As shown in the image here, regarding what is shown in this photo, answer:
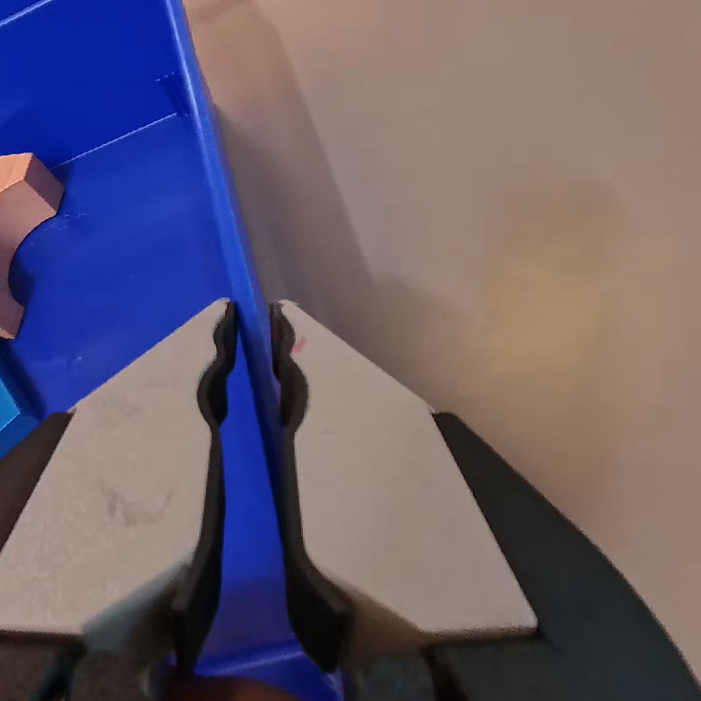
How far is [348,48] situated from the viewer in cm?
29.9

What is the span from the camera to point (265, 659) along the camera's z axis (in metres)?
0.160

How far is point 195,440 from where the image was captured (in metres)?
0.087

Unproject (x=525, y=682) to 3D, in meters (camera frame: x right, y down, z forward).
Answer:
(0.017, 0.034, 0.063)

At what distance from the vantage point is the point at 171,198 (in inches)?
10.85

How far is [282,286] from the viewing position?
252 mm

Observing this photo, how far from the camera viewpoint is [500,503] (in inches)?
3.31

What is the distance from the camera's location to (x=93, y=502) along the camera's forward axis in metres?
0.074

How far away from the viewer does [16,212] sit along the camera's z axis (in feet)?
0.879

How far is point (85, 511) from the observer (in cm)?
7.2
